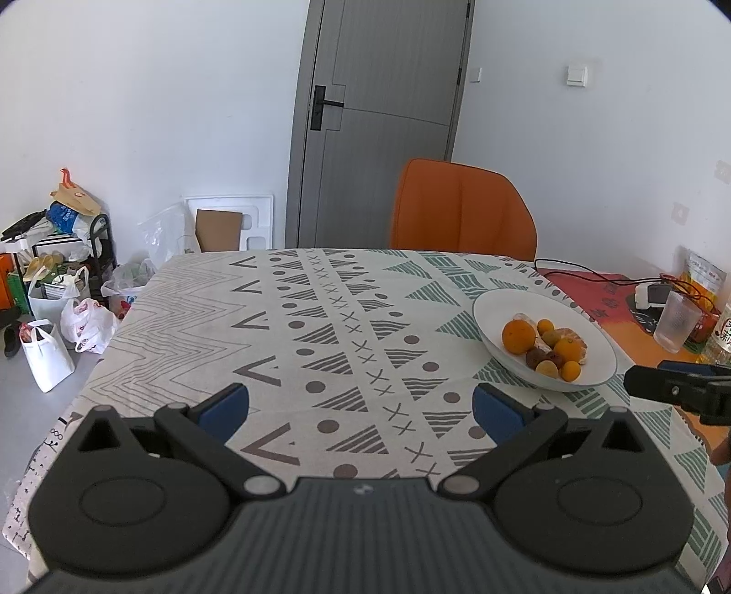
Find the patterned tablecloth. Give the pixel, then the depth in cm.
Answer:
(320, 329), 37.8 cm

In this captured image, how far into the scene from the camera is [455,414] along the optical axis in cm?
29.7

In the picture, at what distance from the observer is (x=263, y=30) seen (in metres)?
1.17

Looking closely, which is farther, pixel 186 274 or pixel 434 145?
pixel 434 145

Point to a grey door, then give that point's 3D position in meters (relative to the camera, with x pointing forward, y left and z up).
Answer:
[384,119], at (1.568, -0.108, 0.960)

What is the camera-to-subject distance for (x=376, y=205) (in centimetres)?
179.7

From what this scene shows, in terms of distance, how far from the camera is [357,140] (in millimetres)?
1593

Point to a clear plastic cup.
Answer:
(679,320)

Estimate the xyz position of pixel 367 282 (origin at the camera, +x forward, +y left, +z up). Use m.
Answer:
(0.496, -0.005, 0.034)

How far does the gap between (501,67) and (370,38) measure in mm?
659

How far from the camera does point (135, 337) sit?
317 millimetres

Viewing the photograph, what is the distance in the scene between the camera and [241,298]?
1.373 ft

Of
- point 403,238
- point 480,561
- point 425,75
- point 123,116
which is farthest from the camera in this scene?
point 425,75

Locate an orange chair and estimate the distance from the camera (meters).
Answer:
(462,210), 0.916 meters

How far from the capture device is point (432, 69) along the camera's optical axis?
1.47 meters

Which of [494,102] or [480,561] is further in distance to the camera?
[494,102]

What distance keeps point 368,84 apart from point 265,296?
1.50 metres

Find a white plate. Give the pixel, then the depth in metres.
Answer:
[494,311], 0.428 metres

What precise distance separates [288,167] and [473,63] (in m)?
1.15

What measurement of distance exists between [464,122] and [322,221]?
37.47 inches

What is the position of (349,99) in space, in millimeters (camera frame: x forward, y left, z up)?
(1468, 71, 1024)

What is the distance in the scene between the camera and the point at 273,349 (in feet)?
1.11
